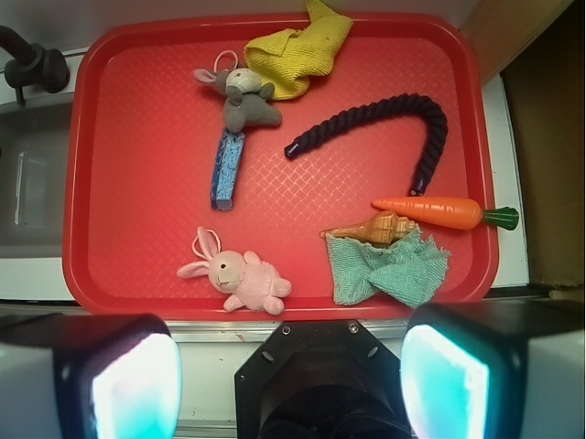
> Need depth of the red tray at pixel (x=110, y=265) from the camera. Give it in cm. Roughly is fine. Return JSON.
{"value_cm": 29}
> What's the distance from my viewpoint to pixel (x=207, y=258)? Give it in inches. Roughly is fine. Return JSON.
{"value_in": 11}
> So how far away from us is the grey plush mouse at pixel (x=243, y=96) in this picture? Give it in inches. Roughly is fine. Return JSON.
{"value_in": 11}
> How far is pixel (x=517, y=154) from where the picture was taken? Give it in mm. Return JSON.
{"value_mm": 296}
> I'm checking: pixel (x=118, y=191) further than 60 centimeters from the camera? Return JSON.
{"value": false}
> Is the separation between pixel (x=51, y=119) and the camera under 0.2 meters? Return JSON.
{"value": false}
